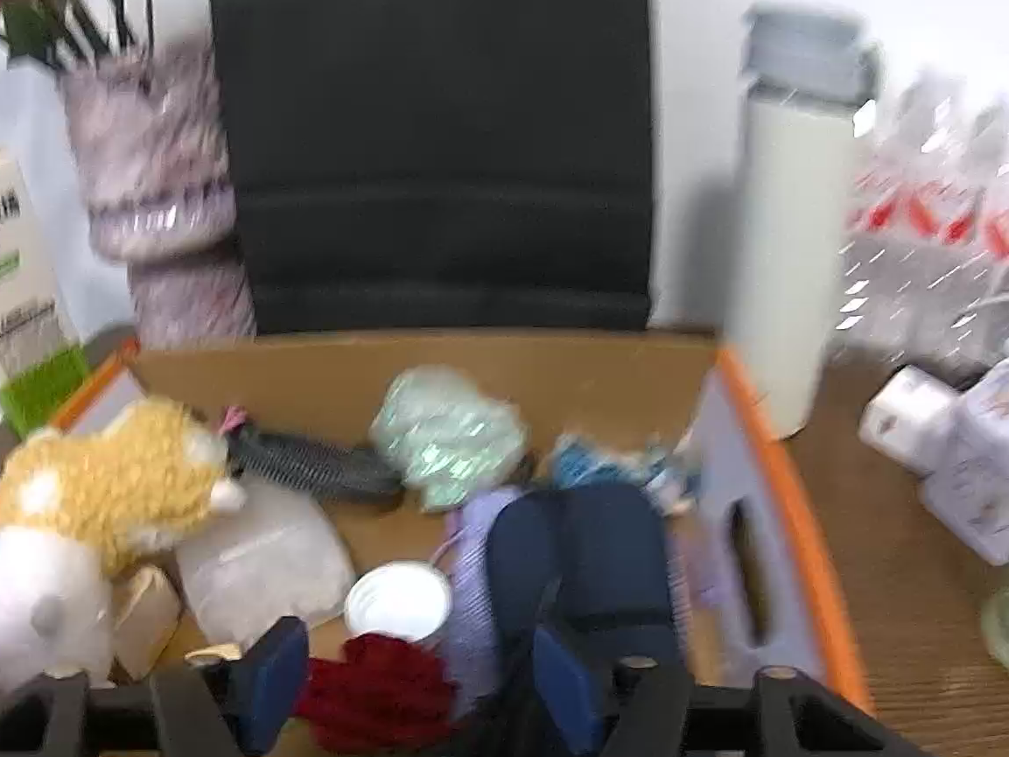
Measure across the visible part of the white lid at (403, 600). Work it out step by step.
Actual size ≈ 4.1 cm
Opposite edges: (348, 593), (450, 606)
Apparent size = √((450 - 348)² + (606 - 593)²) = 103 px
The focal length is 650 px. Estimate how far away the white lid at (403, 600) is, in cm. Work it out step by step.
Depth = focal length · actual size / apparent size = 650 · 4.1 / 103 = 25.9 cm
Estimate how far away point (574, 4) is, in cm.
24.7
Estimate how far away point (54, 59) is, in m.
0.320
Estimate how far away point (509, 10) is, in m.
0.261
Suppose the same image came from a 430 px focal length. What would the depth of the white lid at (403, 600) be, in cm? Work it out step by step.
Depth = focal length · actual size / apparent size = 430 · 4.1 / 103 = 17.1 cm
